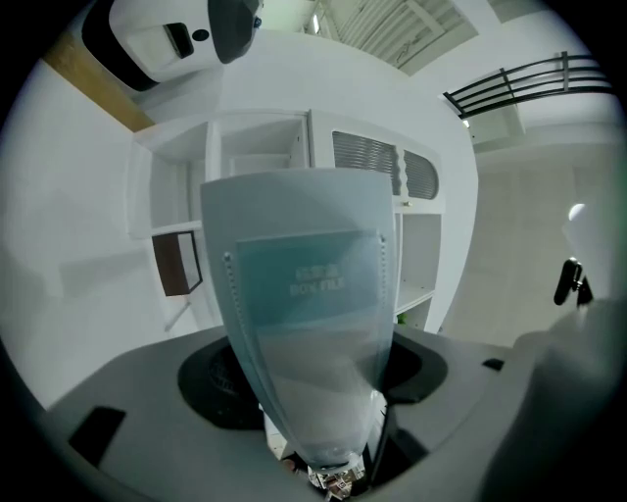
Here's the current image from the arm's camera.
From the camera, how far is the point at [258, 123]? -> 30.4 cm
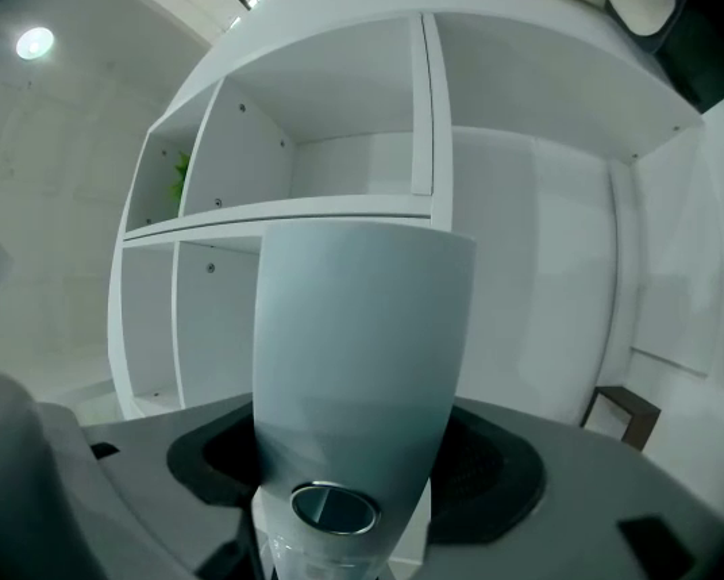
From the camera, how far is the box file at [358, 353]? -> 5.1 cm
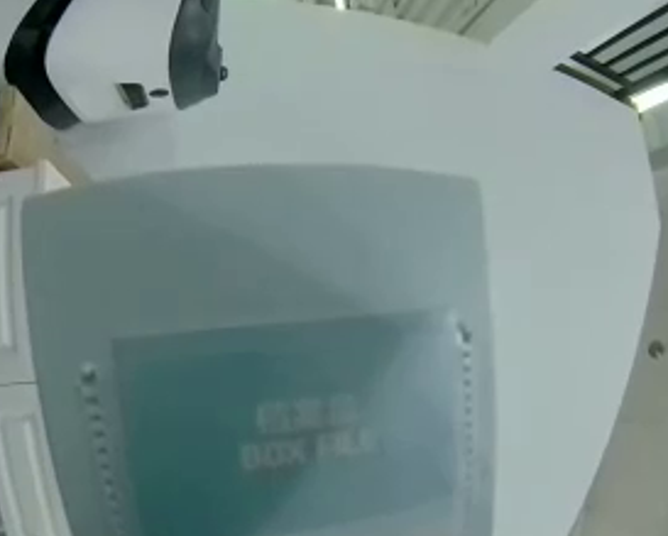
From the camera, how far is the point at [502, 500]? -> 134.2 cm
